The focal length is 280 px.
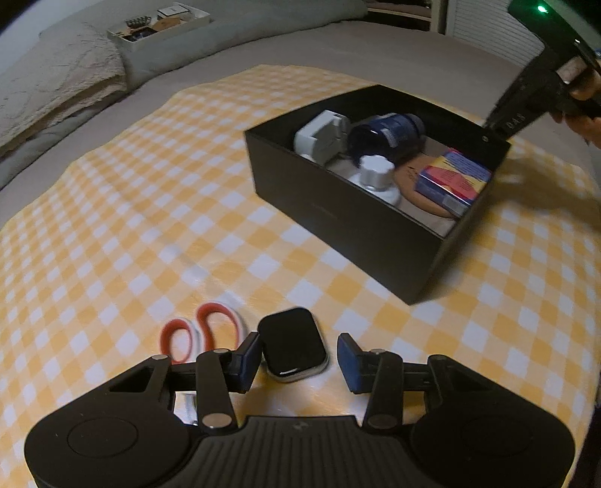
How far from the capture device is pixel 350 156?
294 millimetres

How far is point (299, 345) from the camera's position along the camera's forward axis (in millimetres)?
160

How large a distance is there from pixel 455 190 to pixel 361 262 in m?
0.122

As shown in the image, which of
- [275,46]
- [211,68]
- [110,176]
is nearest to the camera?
[110,176]

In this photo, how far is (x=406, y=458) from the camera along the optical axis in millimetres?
46

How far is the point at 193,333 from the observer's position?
0.625 ft

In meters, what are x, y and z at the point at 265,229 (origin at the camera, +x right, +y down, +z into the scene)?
(-0.033, -0.038, 0.251)

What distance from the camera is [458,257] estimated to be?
219 millimetres

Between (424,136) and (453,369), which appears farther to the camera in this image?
(424,136)

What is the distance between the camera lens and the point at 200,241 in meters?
0.249

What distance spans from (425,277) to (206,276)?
0.169 metres

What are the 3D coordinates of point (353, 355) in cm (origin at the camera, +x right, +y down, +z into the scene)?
(2.2, 3.5, 11.2)

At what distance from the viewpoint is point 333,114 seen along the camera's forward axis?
0.863 feet

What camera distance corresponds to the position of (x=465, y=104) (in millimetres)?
435

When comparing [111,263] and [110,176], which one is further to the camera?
[110,176]

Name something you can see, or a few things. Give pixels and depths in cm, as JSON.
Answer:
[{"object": "yellow-and-white checked cloth", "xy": [150, 210], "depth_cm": 28.2}]

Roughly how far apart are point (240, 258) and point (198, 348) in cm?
8.5

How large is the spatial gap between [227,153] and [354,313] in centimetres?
26.4
